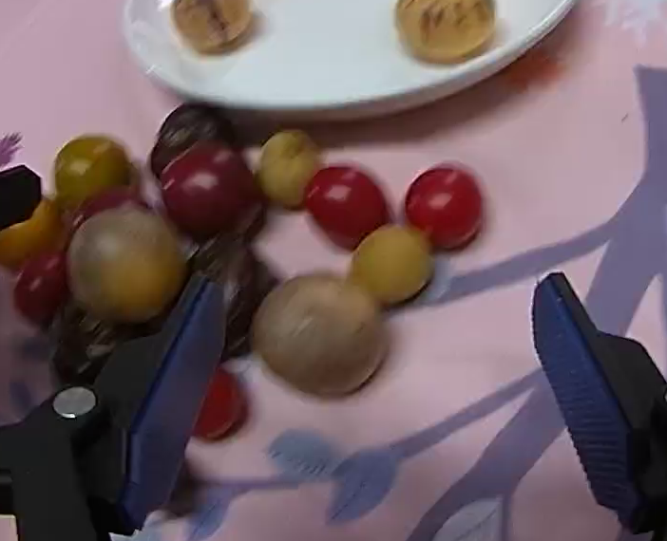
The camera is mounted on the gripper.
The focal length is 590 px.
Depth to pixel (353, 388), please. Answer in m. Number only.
0.193
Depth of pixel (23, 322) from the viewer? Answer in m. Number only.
0.234
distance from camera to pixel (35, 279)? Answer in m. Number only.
0.216
